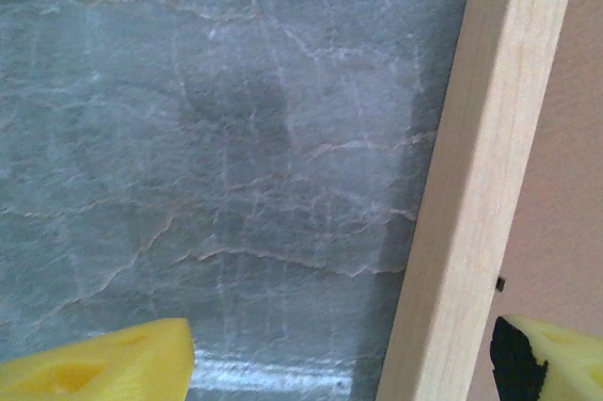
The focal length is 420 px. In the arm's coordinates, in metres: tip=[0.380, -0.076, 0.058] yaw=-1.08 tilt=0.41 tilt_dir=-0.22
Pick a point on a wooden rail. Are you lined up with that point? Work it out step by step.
Wooden rail: pixel (491, 160)
Spot straight below the gripper: (304, 269)
Gap right in the picture ≈ 0.052 m
Gap up in the picture ≈ 0.036 m
Picture right, in the arm's axes = (cos(yaw), sin(yaw)) = (cos(-1.08), sin(-1.08)) = (0.471, -0.882)
Picture up, in the arm's axes = (-sin(yaw), cos(yaw)) = (0.882, 0.471)
Move = gap right × picture right + gap up × picture up = 0.052 × (0.471, -0.882) + 0.036 × (0.882, 0.471) = (0.056, -0.029) m
New position = tip + move = (0.380, -0.076) + (0.056, -0.029) = (0.436, -0.105) m
Distance to move = √(0.056² + (-0.029)²) = 0.063 m
Lined up (within 0.02 m)? 0.063 ≥ 0.02, so no
